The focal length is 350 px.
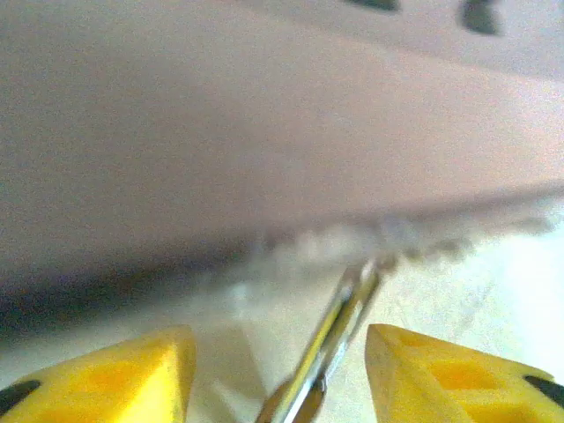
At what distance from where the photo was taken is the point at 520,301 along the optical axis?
0.644ft

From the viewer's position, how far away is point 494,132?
0.191 meters

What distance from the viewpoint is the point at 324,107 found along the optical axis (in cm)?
13.2

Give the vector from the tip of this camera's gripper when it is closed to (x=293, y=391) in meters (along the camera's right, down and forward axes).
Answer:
(0.005, 0.027, 0.026)

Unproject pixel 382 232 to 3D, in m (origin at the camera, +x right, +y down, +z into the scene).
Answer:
(0.044, 0.008, 0.143)

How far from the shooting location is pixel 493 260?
0.606 ft

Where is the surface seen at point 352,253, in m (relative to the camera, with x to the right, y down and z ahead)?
(0.030, 0.016, 0.135)

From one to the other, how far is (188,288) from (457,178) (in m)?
0.142

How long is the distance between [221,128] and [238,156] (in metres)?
0.010

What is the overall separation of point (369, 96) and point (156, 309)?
0.378 feet

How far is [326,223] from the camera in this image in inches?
5.03

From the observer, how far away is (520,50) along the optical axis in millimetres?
212

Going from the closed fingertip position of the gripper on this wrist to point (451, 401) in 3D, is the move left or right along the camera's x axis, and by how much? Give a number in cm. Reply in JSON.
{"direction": "right", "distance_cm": 2.8}

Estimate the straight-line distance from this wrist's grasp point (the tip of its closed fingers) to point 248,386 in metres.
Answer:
0.029

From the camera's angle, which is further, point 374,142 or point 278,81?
point 374,142

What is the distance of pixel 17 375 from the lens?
8.2 cm

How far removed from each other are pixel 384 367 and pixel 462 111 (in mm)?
148

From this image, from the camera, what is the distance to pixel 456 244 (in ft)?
0.554

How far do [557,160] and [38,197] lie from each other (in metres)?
0.287

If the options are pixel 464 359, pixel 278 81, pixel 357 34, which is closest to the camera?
pixel 464 359

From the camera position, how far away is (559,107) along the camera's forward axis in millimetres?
235

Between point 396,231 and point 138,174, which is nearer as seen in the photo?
point 138,174

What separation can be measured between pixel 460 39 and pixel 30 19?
189 mm

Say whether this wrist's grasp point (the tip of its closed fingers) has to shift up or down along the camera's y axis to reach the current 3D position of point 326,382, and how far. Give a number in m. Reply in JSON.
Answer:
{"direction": "down", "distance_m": 0.027}

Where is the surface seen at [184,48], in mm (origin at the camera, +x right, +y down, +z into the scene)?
(-28, -50, 106)

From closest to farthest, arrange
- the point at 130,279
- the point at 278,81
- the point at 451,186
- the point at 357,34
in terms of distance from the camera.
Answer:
1. the point at 130,279
2. the point at 278,81
3. the point at 357,34
4. the point at 451,186
